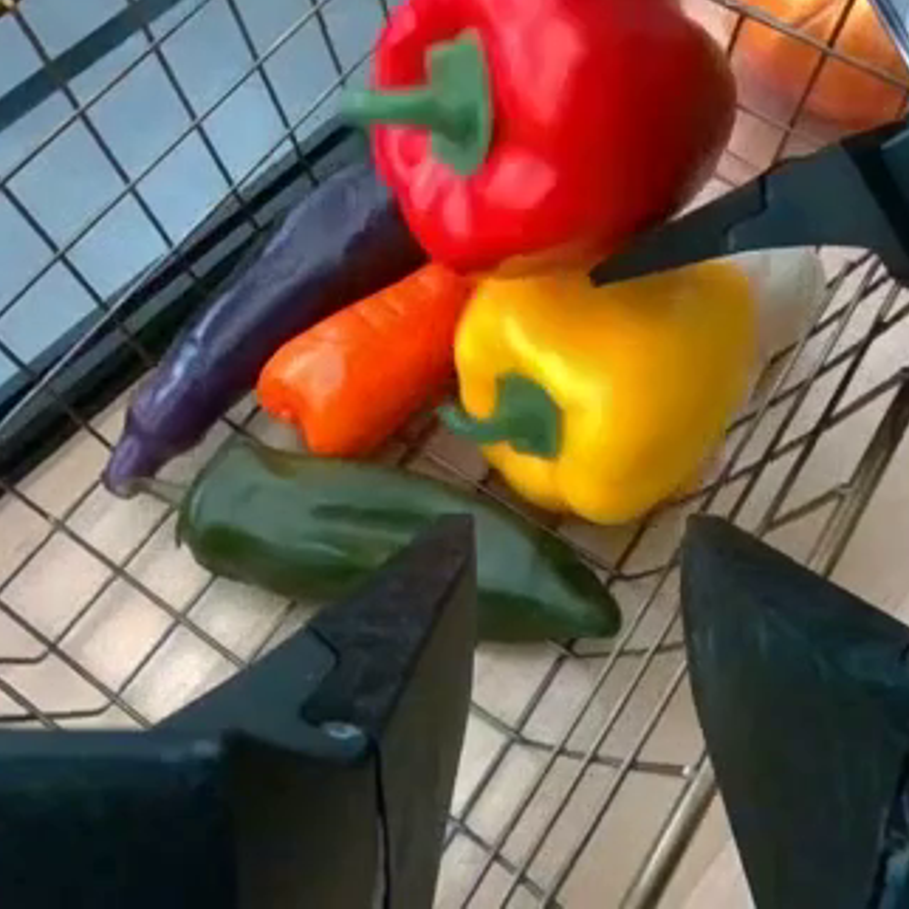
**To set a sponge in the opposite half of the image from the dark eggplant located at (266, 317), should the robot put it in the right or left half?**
right

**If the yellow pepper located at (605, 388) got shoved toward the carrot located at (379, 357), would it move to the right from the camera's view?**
no

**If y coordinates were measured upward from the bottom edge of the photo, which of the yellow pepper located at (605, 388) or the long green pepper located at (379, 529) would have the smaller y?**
the long green pepper

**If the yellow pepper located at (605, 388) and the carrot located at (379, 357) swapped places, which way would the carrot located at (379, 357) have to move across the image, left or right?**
right

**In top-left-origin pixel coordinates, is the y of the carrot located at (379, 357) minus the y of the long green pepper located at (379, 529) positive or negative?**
negative

